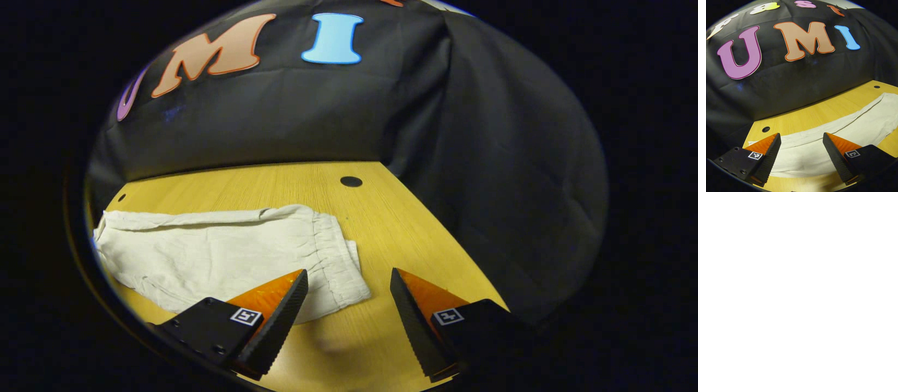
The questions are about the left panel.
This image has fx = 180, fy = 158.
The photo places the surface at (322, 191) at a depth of thirty-eight centimetres.
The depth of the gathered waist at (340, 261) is nineteen centimetres.
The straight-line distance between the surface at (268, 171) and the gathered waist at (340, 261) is thirty-nine centimetres.
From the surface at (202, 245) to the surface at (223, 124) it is forty-two centimetres.
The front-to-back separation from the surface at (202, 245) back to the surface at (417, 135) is thirty-seven centimetres.
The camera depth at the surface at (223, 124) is thirty-eight centimetres.
